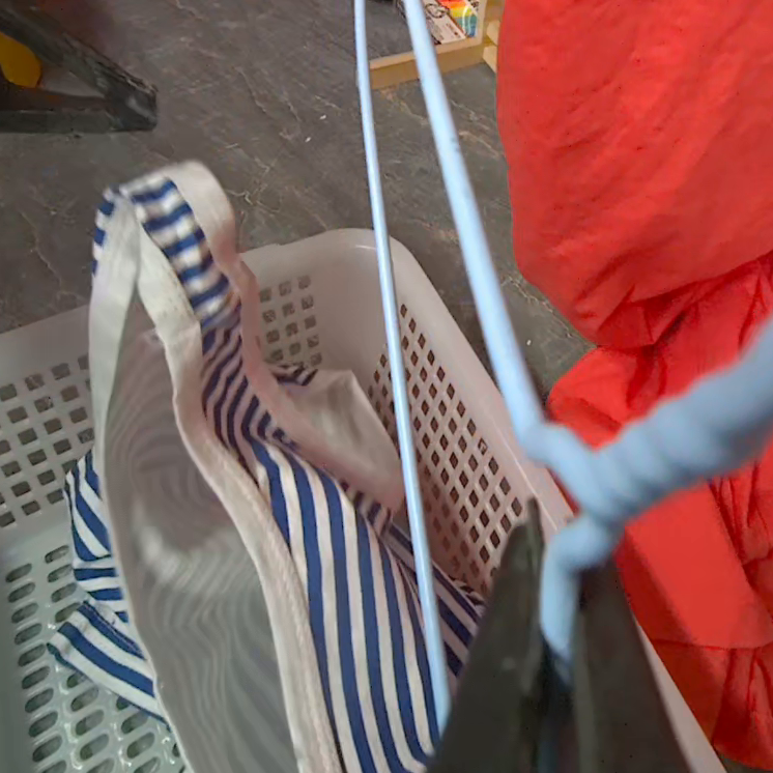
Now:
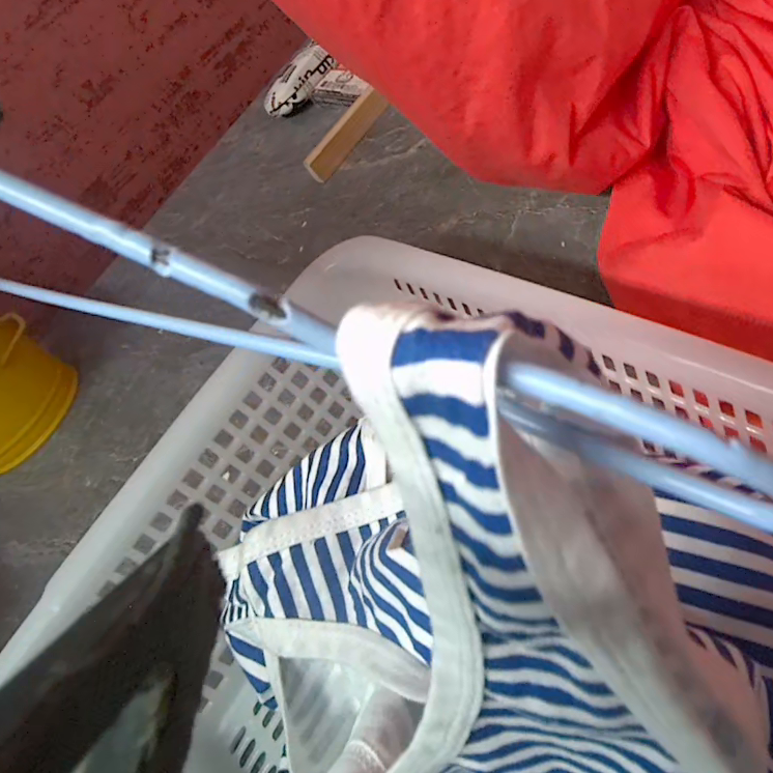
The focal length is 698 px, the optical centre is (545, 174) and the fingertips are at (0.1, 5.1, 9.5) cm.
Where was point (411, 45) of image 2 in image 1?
[570, 179]
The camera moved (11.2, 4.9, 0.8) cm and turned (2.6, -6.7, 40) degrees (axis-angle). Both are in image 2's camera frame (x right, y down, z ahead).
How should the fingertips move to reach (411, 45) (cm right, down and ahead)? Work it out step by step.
Match in image 1: (570, 179)
Lens distortion: small
With the camera's turn undone = (570, 179) rotated by (-2.6, 6.7, -40) degrees = (654, 163)
Disparity in x = 654 - 411 = 243 px
Pixels from centre = 654 - 545 = 109 px
Depth = (focal length * move right - pixels from centre * move ahead) / disparity = (698 * 11.2 - 109 * 0.8) / 243 = (7817.6 - 87.2) / 243 = 7730.4 / 243 = 31.8 cm
Right of the camera ~ -6.1 cm
Down from the camera ~ -5.5 cm
Offset = (right, down, depth) - fingertips = (-6.1, -5.5, 31.8) - (0.1, 5.1, 9.5) = (-6.2, -10.6, 22.3) cm
Would closing now pinch that exact spot? no
